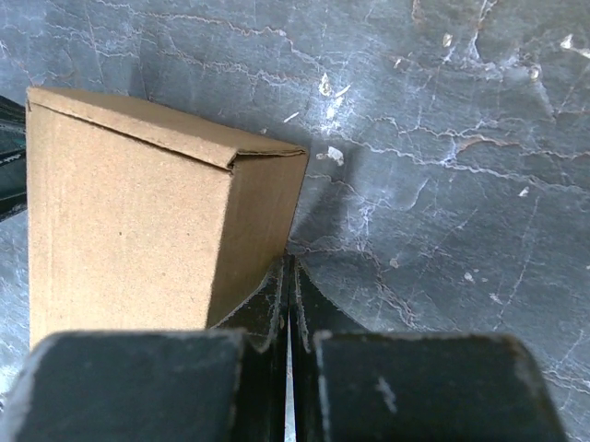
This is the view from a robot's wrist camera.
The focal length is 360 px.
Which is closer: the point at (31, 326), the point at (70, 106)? Closer: the point at (70, 106)
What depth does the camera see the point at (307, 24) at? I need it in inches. 5.1in from the camera.
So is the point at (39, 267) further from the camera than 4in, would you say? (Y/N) Y.
